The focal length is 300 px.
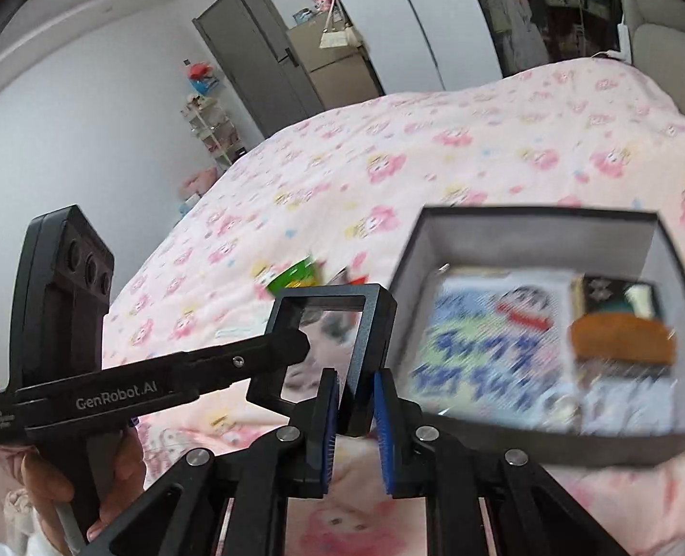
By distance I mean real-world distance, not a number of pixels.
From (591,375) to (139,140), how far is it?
9.238ft

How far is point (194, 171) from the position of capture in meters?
2.291

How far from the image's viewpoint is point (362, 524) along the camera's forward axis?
179mm

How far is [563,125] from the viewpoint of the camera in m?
0.466

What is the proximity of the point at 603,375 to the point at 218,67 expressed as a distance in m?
3.388

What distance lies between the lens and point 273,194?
806 millimetres

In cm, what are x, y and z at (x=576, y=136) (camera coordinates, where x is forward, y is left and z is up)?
(41.6, -47.7, 30.7)

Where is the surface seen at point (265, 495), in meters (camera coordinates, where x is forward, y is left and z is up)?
(0.050, 0.017, -0.047)

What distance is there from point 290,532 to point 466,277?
325 mm

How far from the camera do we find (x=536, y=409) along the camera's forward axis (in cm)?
18.8

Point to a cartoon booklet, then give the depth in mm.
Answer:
(493, 345), 248 mm

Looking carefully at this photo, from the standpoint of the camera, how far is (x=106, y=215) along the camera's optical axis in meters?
1.704

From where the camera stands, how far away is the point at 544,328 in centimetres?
23.1

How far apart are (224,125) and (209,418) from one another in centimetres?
271.1

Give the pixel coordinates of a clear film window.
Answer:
(331,342)

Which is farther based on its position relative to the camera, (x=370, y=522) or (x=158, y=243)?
(x=158, y=243)

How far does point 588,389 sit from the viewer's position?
16.9 centimetres

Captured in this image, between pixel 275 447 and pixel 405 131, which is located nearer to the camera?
pixel 275 447

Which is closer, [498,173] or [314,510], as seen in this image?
[314,510]
